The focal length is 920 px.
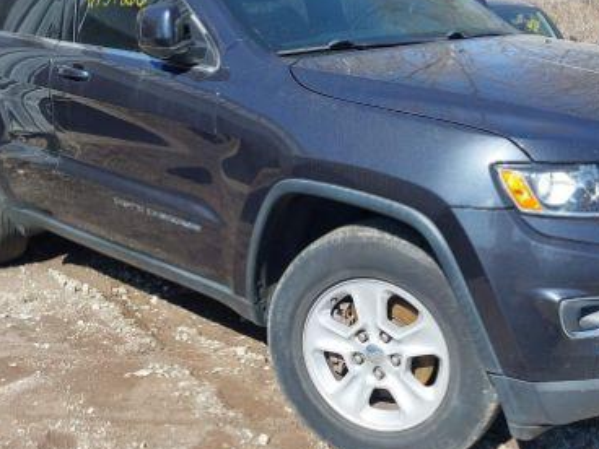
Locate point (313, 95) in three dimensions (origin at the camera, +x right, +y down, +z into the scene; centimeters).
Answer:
(5, -44, 313)

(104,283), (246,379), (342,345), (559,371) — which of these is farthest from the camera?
(104,283)

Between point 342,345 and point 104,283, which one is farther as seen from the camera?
point 104,283

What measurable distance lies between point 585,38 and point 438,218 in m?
12.3

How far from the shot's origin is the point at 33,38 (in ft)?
14.9

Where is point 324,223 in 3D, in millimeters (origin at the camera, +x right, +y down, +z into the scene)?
(93, -3, 3366)

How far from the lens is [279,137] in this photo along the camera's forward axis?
3175 mm

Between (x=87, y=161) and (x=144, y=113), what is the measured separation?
0.55 metres

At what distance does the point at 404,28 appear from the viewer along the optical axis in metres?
3.87

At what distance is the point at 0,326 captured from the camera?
15.3 ft

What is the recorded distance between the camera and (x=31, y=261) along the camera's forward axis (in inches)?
222

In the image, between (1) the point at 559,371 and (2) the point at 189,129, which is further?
(2) the point at 189,129

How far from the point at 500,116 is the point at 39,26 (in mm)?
2667

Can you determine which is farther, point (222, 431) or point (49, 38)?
point (49, 38)

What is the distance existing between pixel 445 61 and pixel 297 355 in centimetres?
121

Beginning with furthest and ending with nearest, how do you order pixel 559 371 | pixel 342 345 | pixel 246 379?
pixel 246 379, pixel 342 345, pixel 559 371

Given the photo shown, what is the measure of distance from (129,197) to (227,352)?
0.84 metres

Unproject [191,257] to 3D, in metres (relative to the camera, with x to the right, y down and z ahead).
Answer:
(-0.44, 0.13, 3.72)

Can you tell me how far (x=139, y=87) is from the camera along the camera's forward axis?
3.78m

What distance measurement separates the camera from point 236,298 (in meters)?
3.56

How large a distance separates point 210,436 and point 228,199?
897mm

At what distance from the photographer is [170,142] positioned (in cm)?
365

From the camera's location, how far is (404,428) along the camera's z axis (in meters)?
3.09
